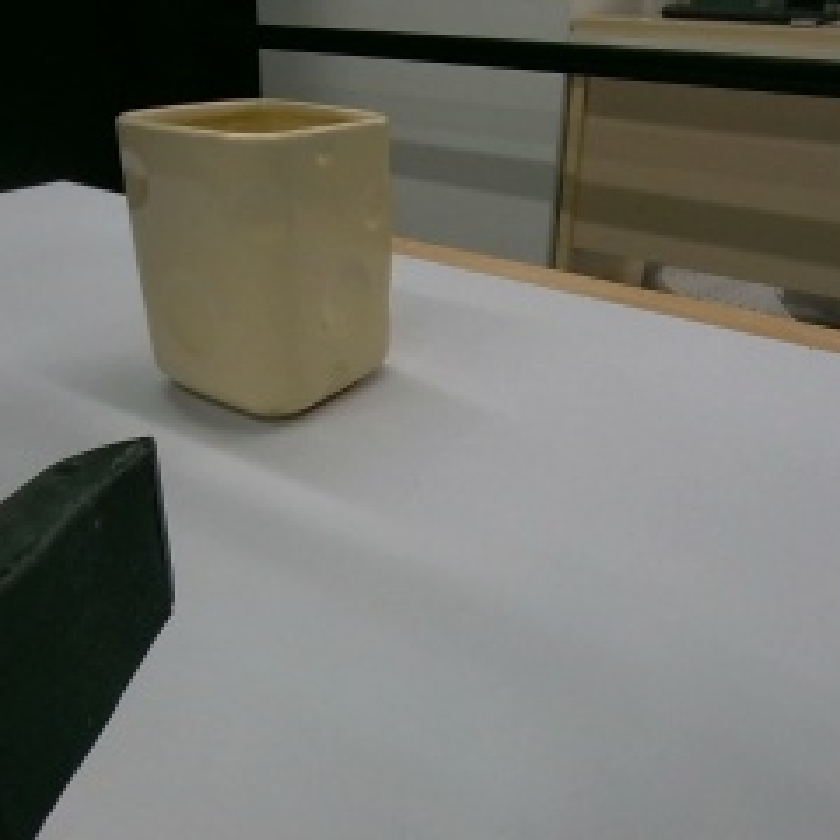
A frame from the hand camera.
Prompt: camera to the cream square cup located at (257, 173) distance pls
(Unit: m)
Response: Roughly 0.249 metres.

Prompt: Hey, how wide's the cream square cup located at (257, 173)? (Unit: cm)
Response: Roughly 9.7 centimetres.

